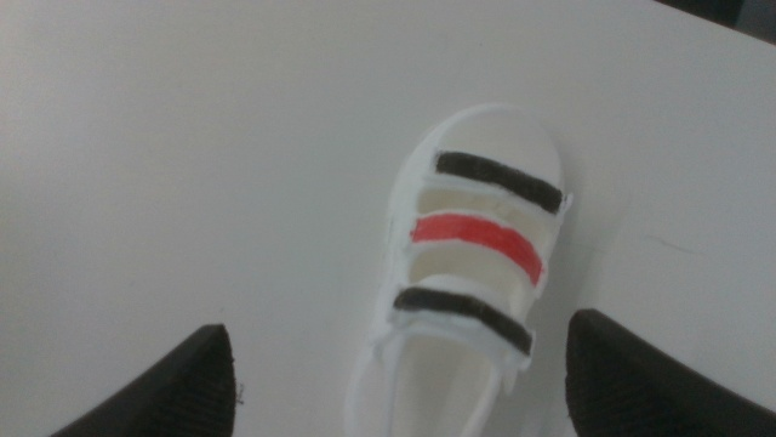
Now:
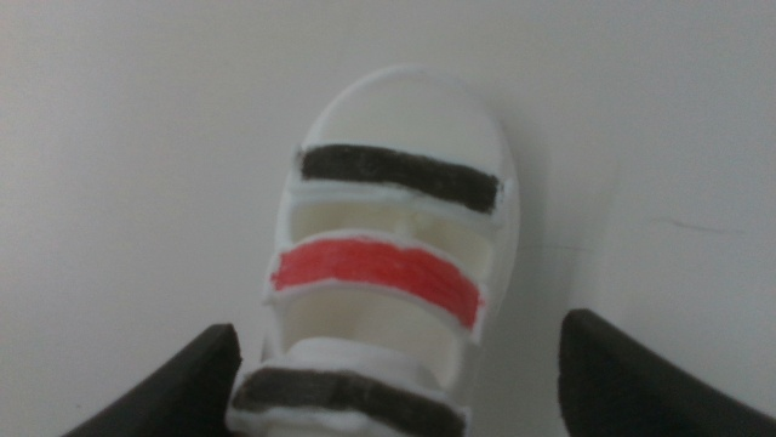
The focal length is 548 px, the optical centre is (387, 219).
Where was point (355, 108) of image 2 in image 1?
[470, 130]
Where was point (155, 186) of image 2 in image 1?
[298, 162]
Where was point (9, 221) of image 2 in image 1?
[183, 172]
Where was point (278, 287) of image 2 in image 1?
[415, 240]
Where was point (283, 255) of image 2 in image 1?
[418, 220]
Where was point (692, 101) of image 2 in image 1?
[685, 157]
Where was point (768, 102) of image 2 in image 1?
[735, 165]
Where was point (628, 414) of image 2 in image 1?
on the gripper
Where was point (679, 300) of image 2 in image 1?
[658, 293]
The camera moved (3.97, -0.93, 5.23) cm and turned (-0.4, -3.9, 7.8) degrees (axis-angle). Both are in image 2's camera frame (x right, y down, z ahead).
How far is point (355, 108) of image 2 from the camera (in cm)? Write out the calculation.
Match in image 1: (470, 130)
Lens distortion: small
With the camera's turn undone = (470, 130) rotated by (0.4, 3.9, -7.8) degrees = (495, 112)
Parallax in x = 495 - 355 = 140 px
Pixels from centre = 495 - 387 = 108 px
Depth = (focal length * move right - pixels from centre * move ahead) / parallax = (548 * 3.97 - 108 * 5.23) / 140 = (2175.56 - 564.84) / 140 = 1610.72 / 140 = 11.5 cm
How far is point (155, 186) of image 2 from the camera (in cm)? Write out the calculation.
Match in image 1: (298, 162)
Lens distortion: small
With the camera's turn undone = (298, 162) rotated by (0.4, 3.9, -7.8) degrees = (329, 169)
Parallax in x = 329 - 155 = 174 px
Pixels from centre = 329 - 387 = -58 px
Depth = (focal length * move right - pixels from centre * move ahead) / parallax = (548 * 3.97 - (-58) * 5.23) / 174 = (2175.56 - (-303.34)) / 174 = 2478.9 / 174 = 14.2 cm
